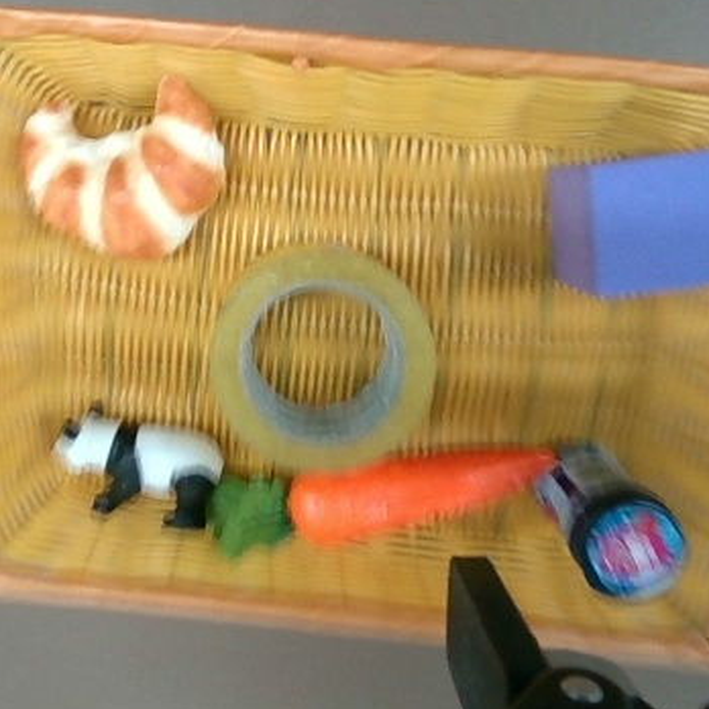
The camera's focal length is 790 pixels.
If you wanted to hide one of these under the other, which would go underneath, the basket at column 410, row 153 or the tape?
the tape

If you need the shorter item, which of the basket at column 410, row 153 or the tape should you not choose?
the basket

